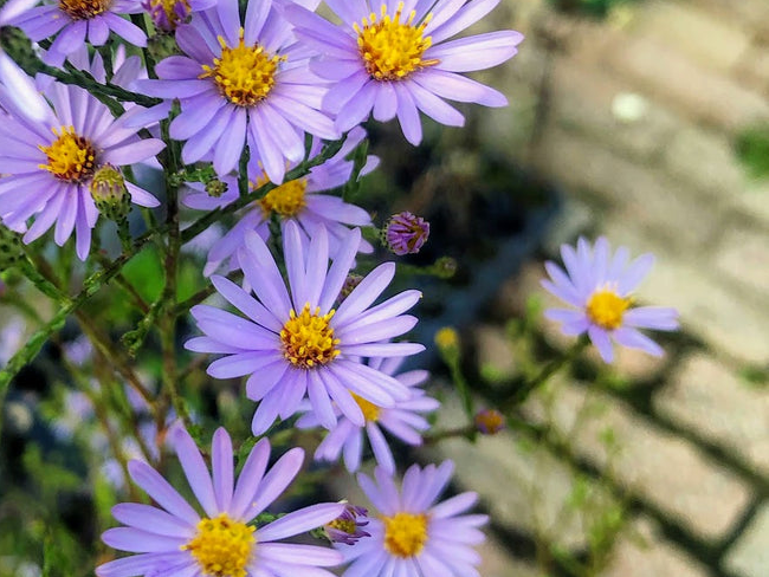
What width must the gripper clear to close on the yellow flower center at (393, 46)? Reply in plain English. About 0.4 inches across.
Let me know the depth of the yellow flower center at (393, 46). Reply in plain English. 8.0 inches, roughly.
